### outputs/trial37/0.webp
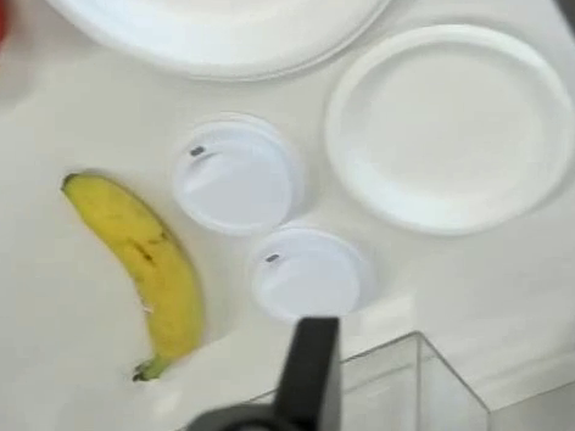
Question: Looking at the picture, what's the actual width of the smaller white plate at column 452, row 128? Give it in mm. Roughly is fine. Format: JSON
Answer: {"estimate_mm": 149}

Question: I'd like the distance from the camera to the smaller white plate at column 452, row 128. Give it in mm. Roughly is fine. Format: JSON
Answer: {"estimate_mm": 538}

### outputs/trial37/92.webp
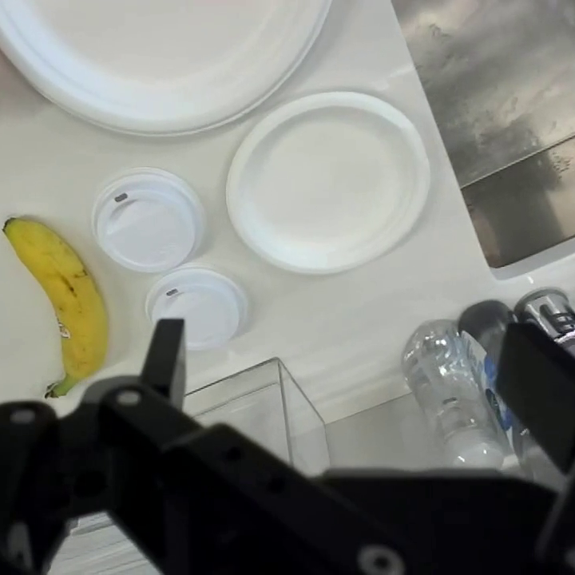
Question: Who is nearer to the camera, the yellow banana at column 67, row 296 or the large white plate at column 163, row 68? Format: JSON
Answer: {"estimate": "large white plate"}

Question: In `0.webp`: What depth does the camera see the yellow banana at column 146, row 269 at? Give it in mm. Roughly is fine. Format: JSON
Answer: {"estimate_mm": 589}

